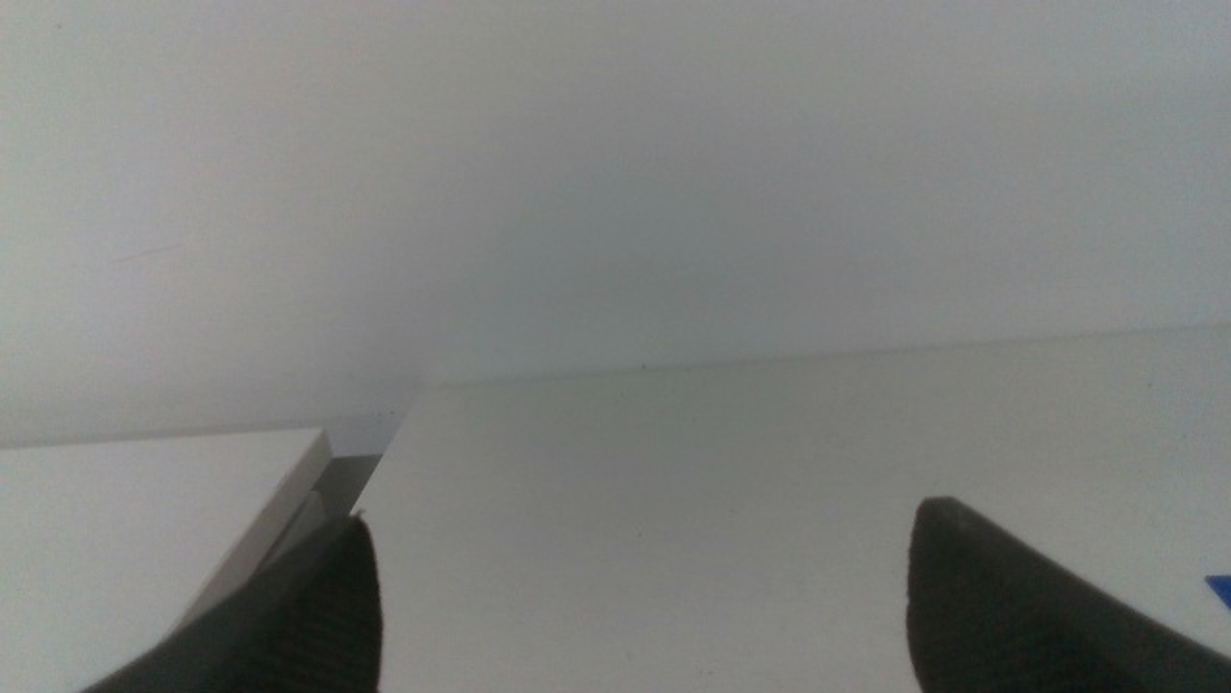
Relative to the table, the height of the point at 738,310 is 1.7 inches.
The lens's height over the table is 10.8 inches.
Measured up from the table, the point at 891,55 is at 8.3 inches.
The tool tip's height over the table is 7.9 inches.
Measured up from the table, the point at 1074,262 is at 2.3 inches.
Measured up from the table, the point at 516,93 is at 8.4 inches.
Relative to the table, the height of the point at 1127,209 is 3.7 inches.
